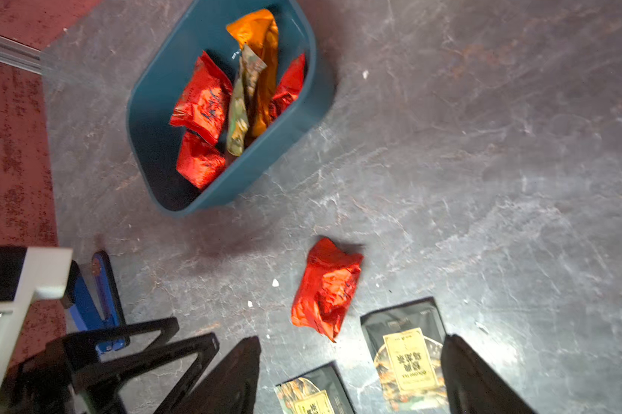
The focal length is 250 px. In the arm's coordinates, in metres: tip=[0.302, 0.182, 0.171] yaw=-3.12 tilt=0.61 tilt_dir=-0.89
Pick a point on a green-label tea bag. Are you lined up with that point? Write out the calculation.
Green-label tea bag: at (402, 331)
Where the gripper would land if lowered straight down: (414, 267)
Offset right in the picture ≈ -0.011 m
Offset up in the picture ≈ -0.058 m
Picture right, in the arm's axes = (cos(yaw), sin(yaw)) = (cos(-3.12), sin(-3.12)) = (-1.000, -0.022)
Picture up, in the arm's axes = (-sin(yaw), cos(yaw)) = (0.022, -1.000)
Move = offset right × picture right + offset up × picture up = -0.011 × (-1.000, -0.022) + (-0.058) × (0.022, -1.000) = (0.010, 0.058) m
Goal = tip + move = (0.302, 0.182) + (0.010, 0.058) = (0.312, 0.240) m
Distance to move = √(0.010² + 0.058²) = 0.059 m
Lined up (within 0.02 m)? 0.059 ≥ 0.02, so no
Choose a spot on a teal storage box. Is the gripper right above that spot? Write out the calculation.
Teal storage box: at (218, 6)
Where the gripper would land if lowered straight down: (414, 267)
Offset right in the picture ≈ -0.195 m
Offset up in the picture ≈ 0.251 m
Picture right, in the arm's axes = (cos(yaw), sin(yaw)) = (cos(-3.12), sin(-3.12)) = (-1.000, -0.022)
Picture up, in the arm's axes = (-sin(yaw), cos(yaw)) = (0.022, -1.000)
Move = offset right × picture right + offset up × picture up = -0.195 × (-1.000, -0.022) + 0.251 × (0.022, -1.000) = (0.201, -0.247) m
Goal = tip + move = (0.302, 0.182) + (0.201, -0.247) = (0.503, -0.065) m
Distance to move = √(0.201² + (-0.247)²) = 0.318 m
Lined up (within 0.02 m)? 0.318 ≥ 0.02, so no
